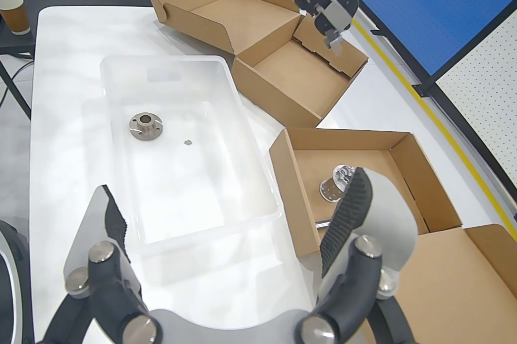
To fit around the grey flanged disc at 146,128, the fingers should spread 5.3 centimetres.
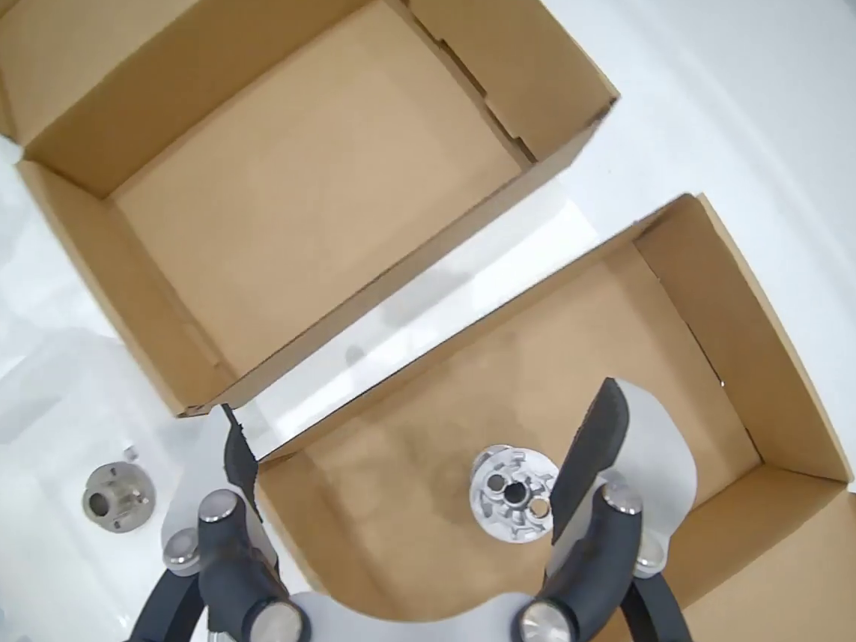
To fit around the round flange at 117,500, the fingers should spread 5.2 centimetres.
